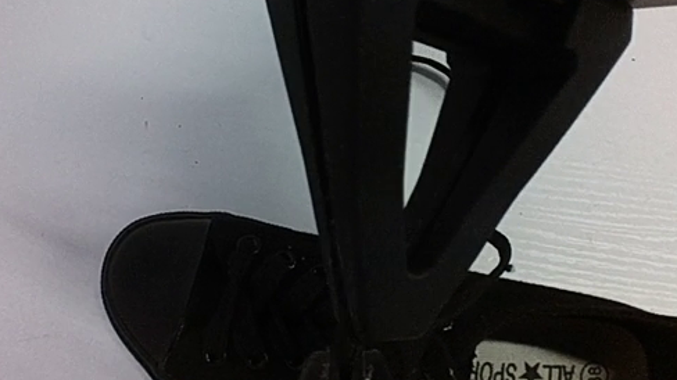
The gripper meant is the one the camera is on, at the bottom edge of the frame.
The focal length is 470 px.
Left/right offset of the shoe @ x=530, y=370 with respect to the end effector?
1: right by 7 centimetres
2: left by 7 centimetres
1

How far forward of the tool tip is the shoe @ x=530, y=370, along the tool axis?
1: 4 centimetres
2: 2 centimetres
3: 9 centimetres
1

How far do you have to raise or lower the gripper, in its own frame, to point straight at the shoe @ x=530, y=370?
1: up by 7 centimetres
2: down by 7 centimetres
2

